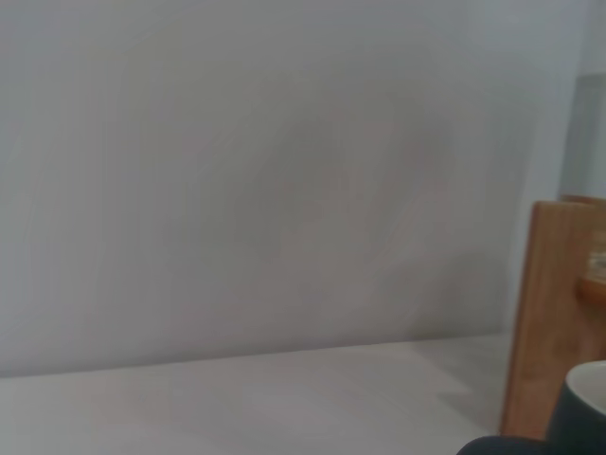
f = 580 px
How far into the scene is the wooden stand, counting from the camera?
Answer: 328 mm
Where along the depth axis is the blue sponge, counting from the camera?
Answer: I can't answer that: there isn't a blue sponge in the photo.
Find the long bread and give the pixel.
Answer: I can't find the long bread in this picture.
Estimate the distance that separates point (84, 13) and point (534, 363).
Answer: 336 mm
